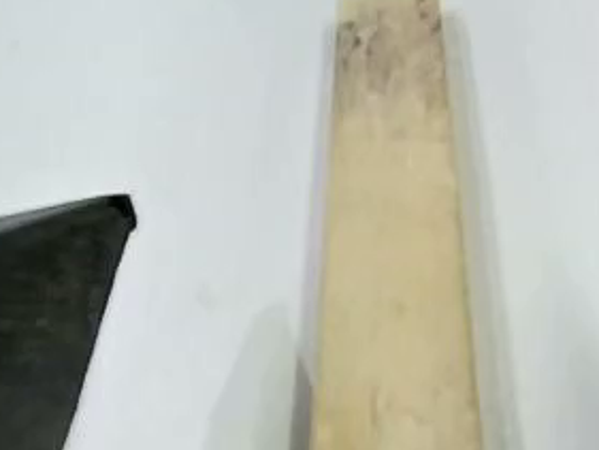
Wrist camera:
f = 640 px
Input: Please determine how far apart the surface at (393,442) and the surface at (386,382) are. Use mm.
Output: My estimate is 10 millimetres.
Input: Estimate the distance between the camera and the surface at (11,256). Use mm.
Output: It's about 76 millimetres away.
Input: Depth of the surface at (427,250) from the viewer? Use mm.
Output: It's 120 millimetres away.
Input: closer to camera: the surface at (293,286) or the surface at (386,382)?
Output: Should be the surface at (386,382).
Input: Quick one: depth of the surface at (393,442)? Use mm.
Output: Somewhere near 101 millimetres.
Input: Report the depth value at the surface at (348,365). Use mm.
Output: Looks like 110 millimetres.
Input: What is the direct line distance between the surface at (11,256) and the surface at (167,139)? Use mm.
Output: Looks like 95 millimetres.
